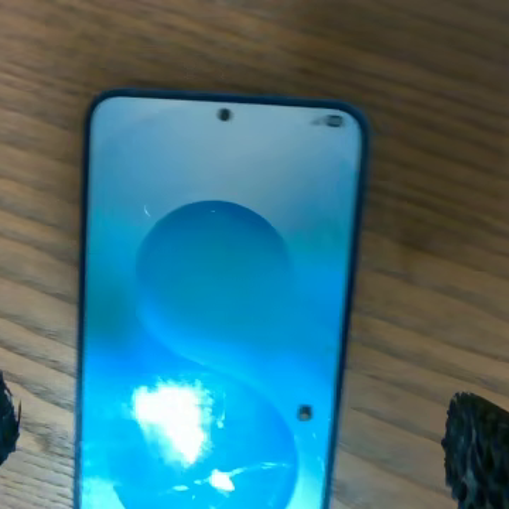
**Question:** How far from the tips of my gripper is the phone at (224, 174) in cm? Leave out the unit.
**Answer:** 6.1

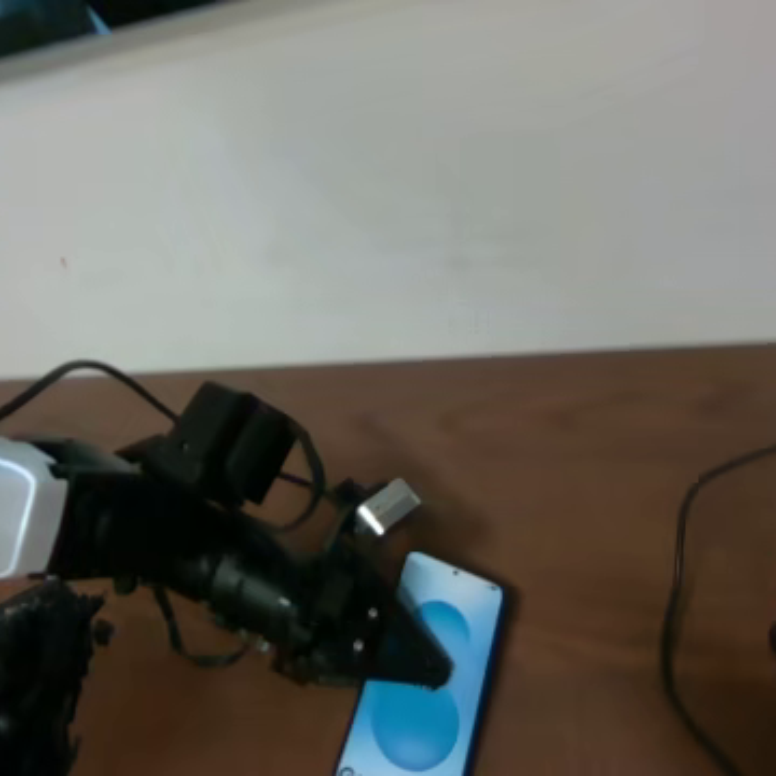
**Question:** How far from the tips of my gripper is the phone in cm? Leave out the unit.
**Answer:** 37.9

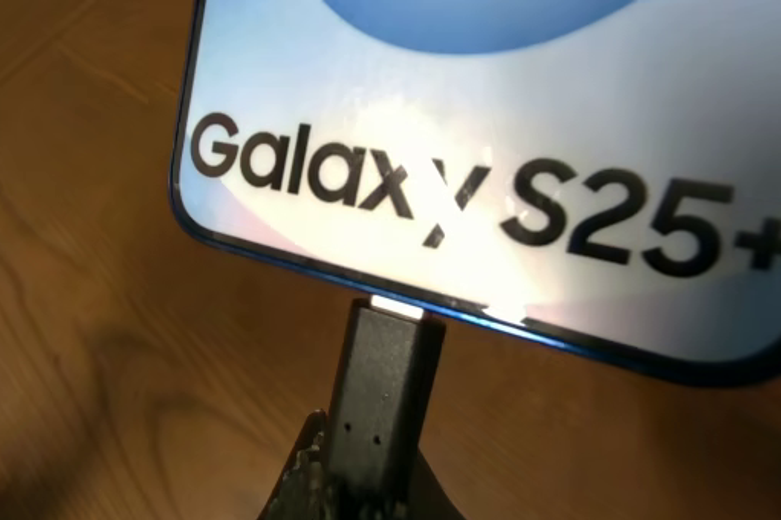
**Question:** How far from the tips of my gripper is the phone in cm? Leave out the unit.
**Answer:** 6.3

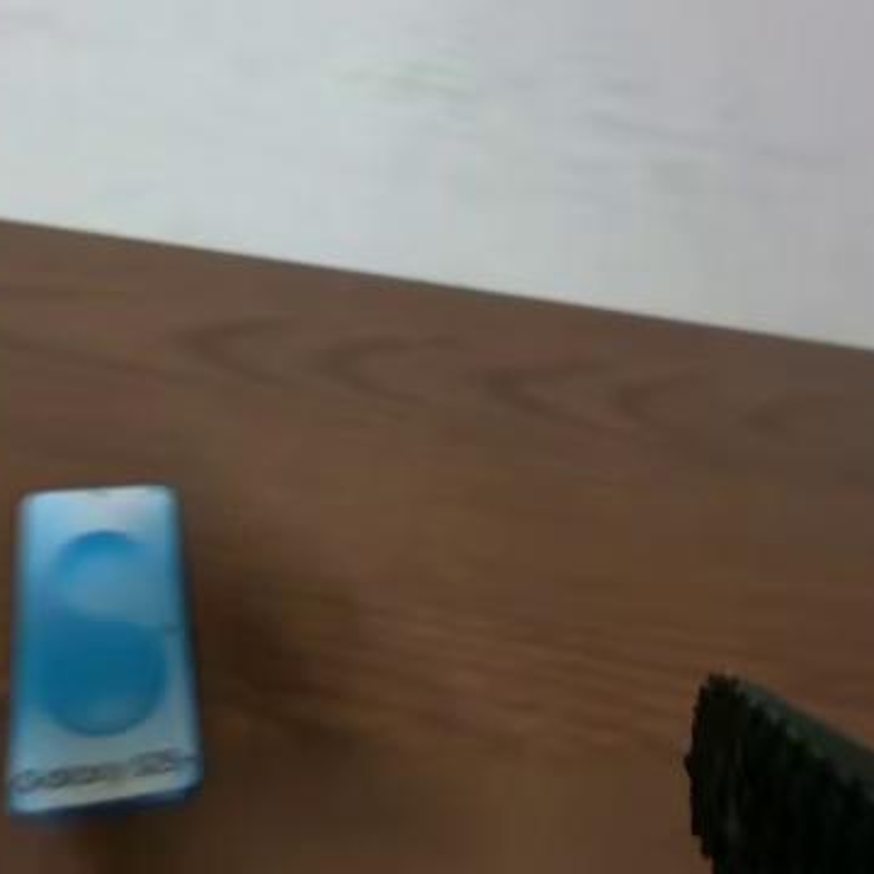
**Question:** How far from the tips of my gripper is the phone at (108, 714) in cm? Leave out the unit.
**Answer:** 26.2

